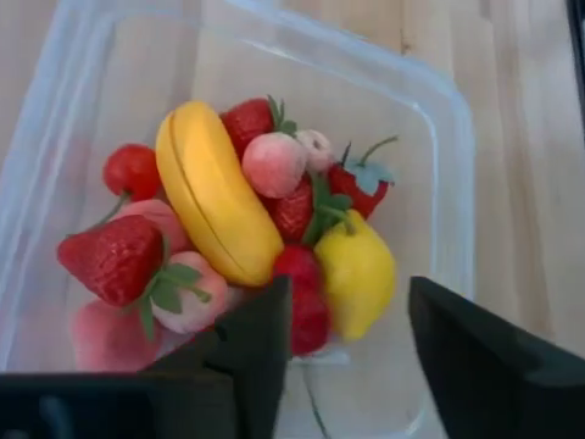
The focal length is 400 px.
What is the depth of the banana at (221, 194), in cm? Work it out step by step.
Physical span ≈ 3.1 cm
Endpoints: (179, 216), (246, 182)
Apparent span = sqrt((246 - 179)^2 + (216 - 182)^2) = 75 px
Depth = focal length * physical span / apparent span = 400 * 3.1 / 75 = 16.5 cm
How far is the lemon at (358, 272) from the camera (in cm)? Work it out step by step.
Physical span ≈ 5.2 cm
Endpoints: (345, 217), (371, 325)
Apparent span = sqrt((371 - 345)^2 + (325 - 217)^2) = 111 px
Depth = focal length * physical span / apparent span = 400 * 5.2 / 111 = 18.7 cm
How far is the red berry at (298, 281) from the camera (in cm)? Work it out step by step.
Physical span ≈ 4.5 cm
Endpoints: (289, 243), (316, 349)
Apparent span = sqrt((316 - 289)^2 + (349 - 243)^2) = 109 px
Depth = focal length * physical span / apparent span = 400 * 4.5 / 109 = 16.5 cm
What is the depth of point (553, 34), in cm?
34.7
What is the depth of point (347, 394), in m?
0.209
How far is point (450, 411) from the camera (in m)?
0.083
